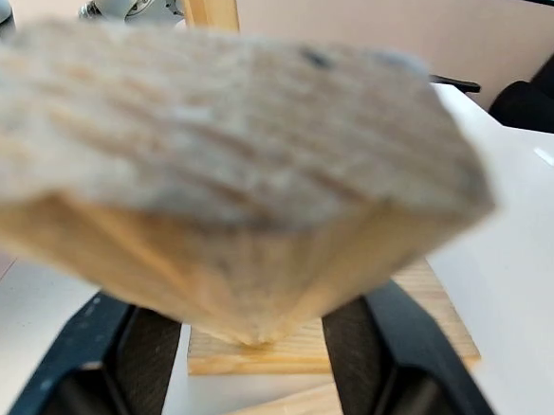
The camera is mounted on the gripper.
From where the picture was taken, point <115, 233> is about 44mm away.
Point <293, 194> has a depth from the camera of 48mm.
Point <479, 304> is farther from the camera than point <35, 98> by 261mm.
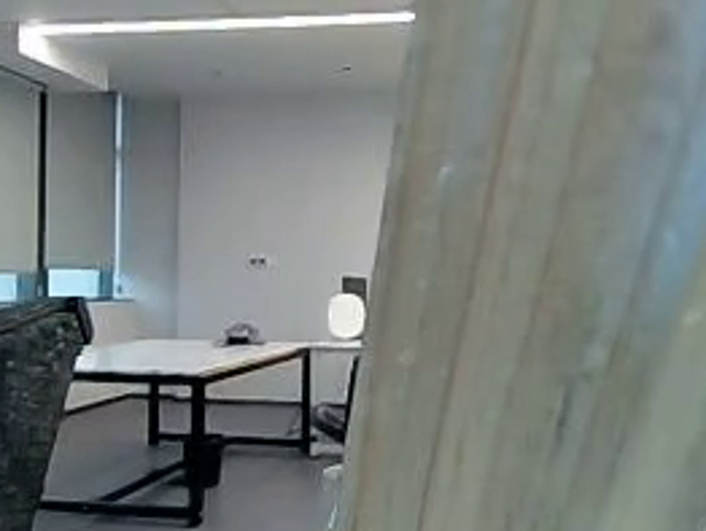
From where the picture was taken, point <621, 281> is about 69mm away.
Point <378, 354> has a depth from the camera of 78mm.
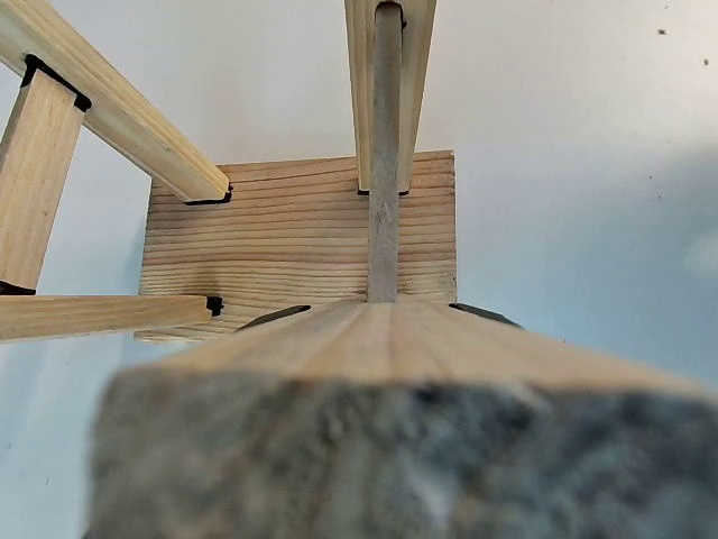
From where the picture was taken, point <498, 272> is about 253mm away.
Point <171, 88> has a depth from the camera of 353mm.
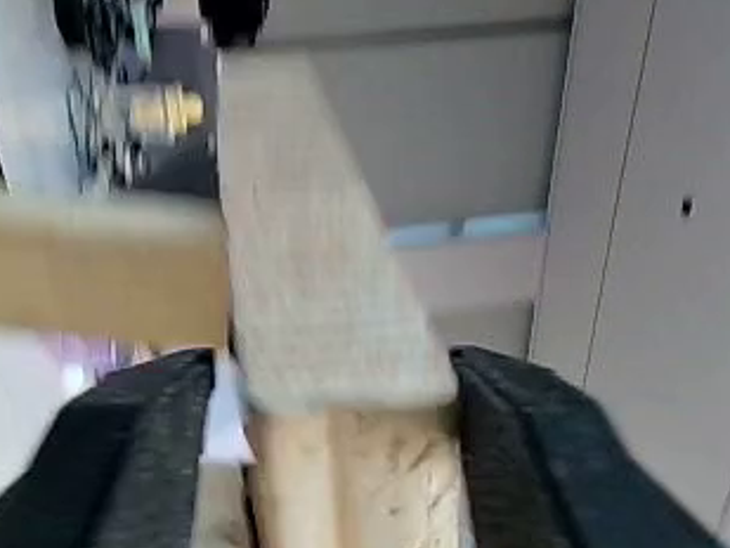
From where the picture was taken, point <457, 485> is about 94mm away.
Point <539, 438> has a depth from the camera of 71mm.
